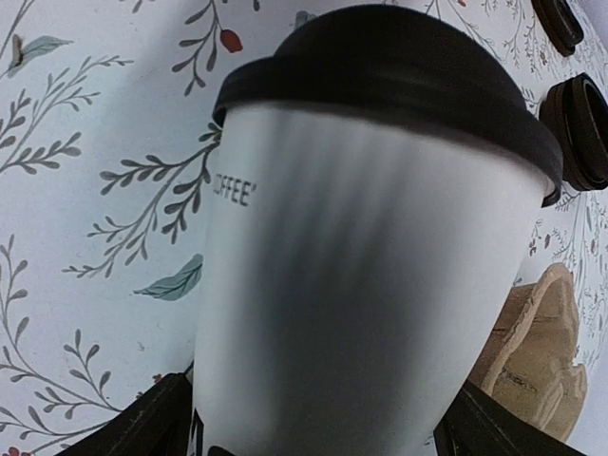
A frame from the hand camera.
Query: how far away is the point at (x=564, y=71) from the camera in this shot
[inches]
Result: 9.0 in.
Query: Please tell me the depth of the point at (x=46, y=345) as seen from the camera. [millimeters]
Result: 85 mm.
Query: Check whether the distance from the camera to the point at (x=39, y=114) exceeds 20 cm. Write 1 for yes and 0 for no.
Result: 0
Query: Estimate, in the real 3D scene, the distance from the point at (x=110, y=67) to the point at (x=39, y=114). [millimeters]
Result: 31 mm.
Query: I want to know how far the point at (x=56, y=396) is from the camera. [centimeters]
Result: 8.5 cm.
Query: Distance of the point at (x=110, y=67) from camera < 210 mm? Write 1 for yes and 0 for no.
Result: 1
